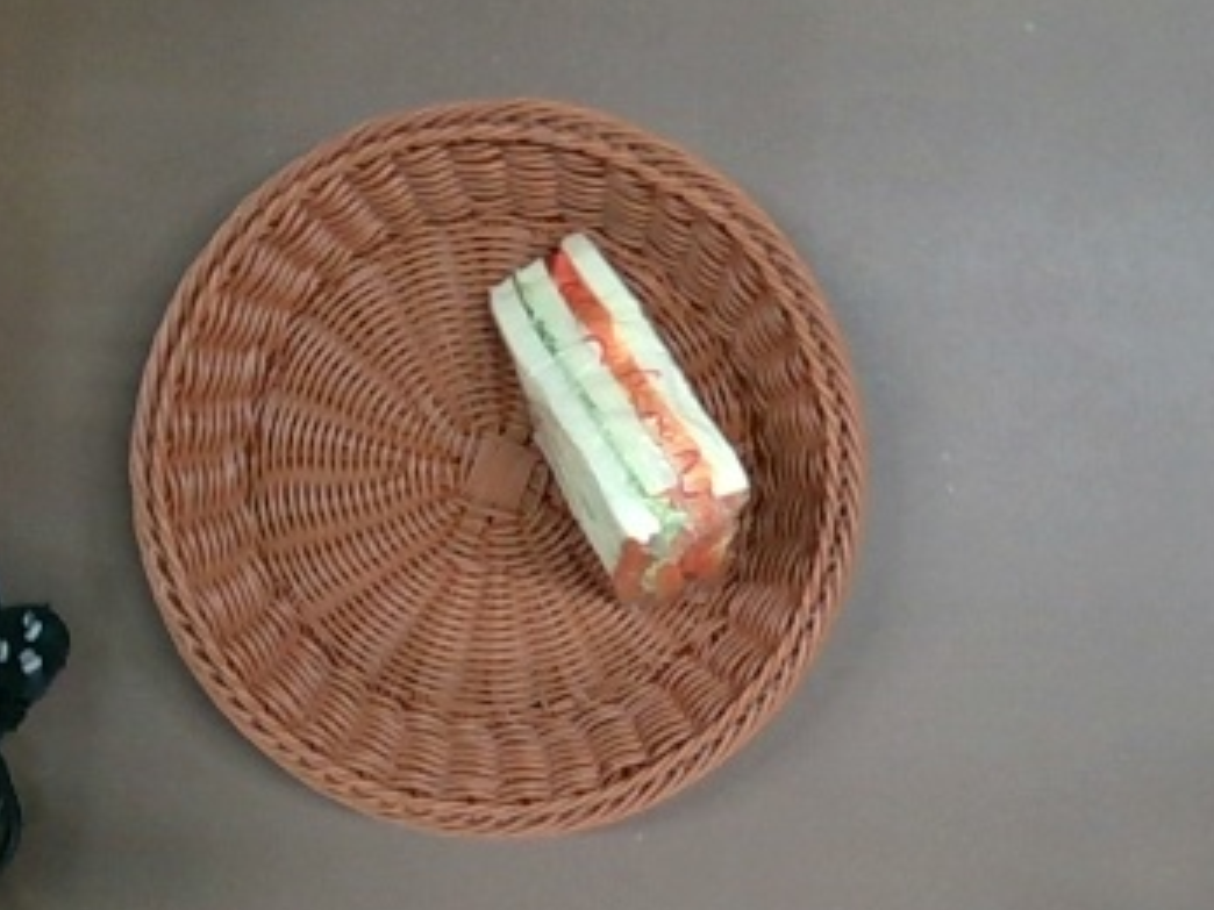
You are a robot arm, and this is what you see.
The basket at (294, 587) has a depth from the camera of 58.4 centimeters.
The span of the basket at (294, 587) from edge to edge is 29.3 centimeters.
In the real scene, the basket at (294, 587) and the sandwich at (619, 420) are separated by 17.5 centimeters, point to point.
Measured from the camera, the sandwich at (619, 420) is 49.2 centimeters away.
